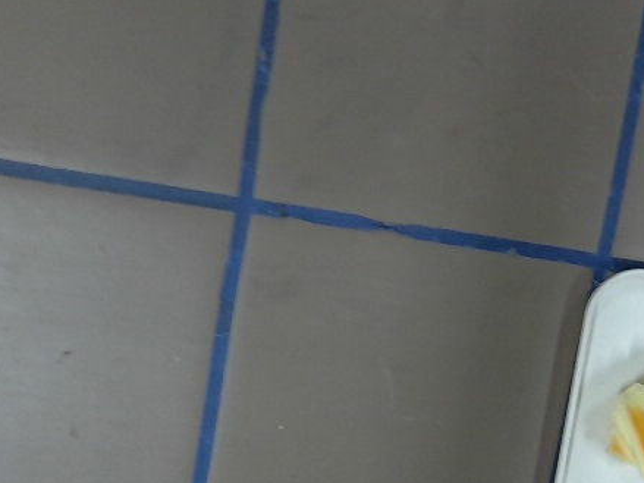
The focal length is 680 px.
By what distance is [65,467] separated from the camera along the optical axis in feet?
1.441

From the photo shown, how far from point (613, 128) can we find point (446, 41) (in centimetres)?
12.1

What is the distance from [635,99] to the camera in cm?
42.9

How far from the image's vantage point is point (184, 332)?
43.5 centimetres

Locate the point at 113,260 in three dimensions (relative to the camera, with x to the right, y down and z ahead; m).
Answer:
(-0.128, 0.012, 0.431)

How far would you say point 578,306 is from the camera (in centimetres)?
43.7

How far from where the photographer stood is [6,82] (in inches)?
16.71

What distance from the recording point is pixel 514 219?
17.06 inches

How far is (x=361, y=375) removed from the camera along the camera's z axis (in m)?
0.439

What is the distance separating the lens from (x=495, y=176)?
43.1cm

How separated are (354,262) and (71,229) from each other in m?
0.175

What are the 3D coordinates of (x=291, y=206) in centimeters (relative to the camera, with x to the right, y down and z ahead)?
(-1.9, -2.2, 43.1)

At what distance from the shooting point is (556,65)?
1.401 ft

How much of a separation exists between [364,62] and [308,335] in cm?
17.4

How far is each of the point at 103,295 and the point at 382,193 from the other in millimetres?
185

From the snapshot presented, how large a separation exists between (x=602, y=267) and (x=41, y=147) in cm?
35.9

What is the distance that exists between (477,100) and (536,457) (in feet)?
0.785

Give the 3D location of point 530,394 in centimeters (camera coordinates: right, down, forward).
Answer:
(13.9, 10.2, 44.1)
